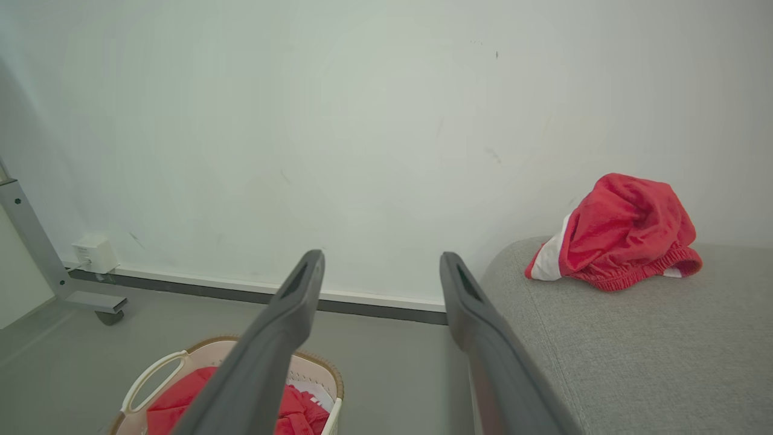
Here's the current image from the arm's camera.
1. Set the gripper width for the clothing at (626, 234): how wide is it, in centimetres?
17 cm
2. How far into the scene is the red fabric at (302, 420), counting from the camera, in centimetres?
42 cm
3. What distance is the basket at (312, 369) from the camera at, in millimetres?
496 mm
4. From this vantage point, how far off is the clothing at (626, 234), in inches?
12 in
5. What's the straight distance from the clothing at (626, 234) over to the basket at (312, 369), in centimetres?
49 cm
